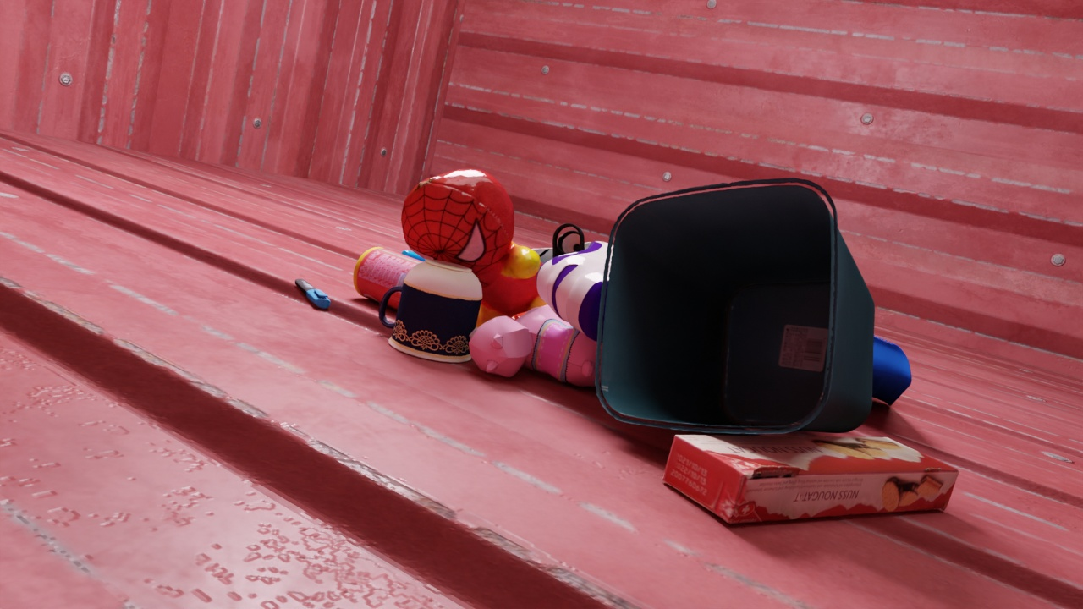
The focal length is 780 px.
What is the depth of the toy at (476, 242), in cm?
85.3
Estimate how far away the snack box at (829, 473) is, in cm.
61.1
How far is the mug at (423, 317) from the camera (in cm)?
79.4
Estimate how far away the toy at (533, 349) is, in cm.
78.2
